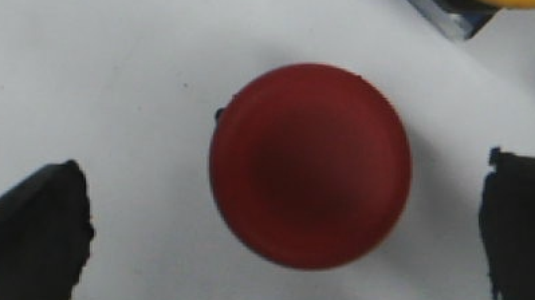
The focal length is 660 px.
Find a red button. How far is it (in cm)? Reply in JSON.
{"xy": [311, 154], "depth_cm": 12.4}
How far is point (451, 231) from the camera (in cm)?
19.7
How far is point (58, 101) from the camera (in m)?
0.199
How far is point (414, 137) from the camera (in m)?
0.198
